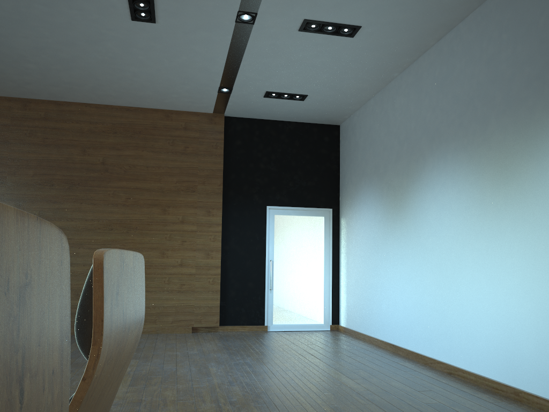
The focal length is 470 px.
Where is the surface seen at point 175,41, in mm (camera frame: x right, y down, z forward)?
(-1157, -2186, 5556)

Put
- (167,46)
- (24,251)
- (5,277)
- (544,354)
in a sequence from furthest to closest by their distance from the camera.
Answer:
(167,46) → (544,354) → (24,251) → (5,277)

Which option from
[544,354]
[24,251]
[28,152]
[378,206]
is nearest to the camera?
[24,251]

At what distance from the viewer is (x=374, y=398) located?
4006 millimetres

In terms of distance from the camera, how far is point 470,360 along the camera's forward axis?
15.4 feet

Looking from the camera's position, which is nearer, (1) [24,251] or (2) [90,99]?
(1) [24,251]

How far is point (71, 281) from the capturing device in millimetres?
7471

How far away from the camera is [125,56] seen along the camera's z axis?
5974mm

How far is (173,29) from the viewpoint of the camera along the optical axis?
5.28 metres

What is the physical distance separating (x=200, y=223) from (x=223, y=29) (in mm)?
3487

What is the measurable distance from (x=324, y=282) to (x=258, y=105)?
3240mm

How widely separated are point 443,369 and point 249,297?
149 inches

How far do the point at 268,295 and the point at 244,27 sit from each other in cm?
450

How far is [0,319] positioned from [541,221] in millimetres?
4266

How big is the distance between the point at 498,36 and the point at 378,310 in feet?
12.7

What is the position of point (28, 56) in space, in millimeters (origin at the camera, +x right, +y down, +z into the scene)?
(-3130, -2176, 6034)

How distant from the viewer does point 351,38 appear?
543 centimetres

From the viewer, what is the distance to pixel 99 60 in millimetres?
6128

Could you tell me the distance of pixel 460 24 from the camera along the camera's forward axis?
504 cm

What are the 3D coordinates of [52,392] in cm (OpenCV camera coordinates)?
(-17, 13, 36)

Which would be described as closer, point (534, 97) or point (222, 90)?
point (534, 97)

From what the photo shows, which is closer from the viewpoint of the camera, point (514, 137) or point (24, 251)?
point (24, 251)

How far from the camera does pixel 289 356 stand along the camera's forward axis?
231 inches
